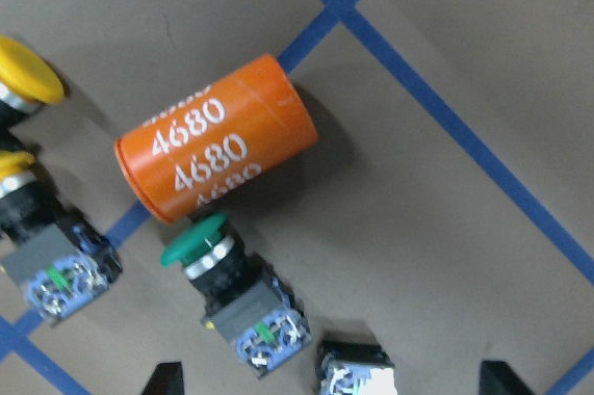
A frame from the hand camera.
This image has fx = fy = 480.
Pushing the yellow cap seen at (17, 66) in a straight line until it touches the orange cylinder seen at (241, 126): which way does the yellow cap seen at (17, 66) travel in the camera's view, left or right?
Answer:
right
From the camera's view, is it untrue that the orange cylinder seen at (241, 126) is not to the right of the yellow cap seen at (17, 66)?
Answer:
yes
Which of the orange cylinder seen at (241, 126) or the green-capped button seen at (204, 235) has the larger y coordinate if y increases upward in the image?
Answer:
the orange cylinder
